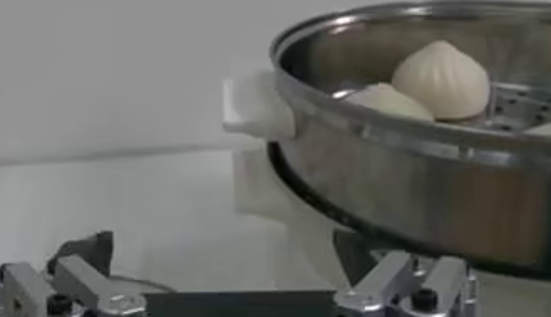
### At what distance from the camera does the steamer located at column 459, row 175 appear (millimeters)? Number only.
271

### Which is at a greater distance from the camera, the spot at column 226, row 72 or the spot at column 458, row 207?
spot at column 226, row 72

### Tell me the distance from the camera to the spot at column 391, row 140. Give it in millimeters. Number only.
280

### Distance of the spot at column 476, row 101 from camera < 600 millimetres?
Yep

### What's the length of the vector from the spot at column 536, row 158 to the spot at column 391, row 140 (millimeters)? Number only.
62

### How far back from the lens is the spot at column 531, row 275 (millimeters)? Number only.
281

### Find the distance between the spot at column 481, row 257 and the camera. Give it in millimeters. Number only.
288

